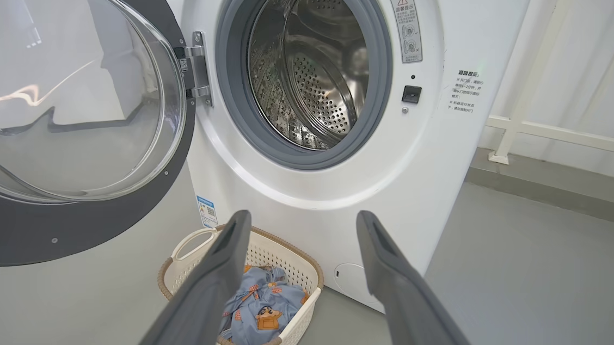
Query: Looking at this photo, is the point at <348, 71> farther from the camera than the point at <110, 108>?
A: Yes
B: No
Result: A
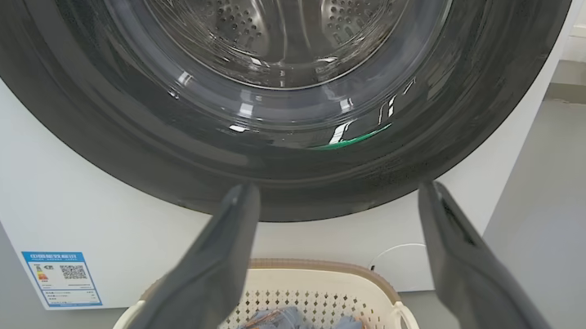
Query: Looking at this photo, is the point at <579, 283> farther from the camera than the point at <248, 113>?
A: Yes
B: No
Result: A
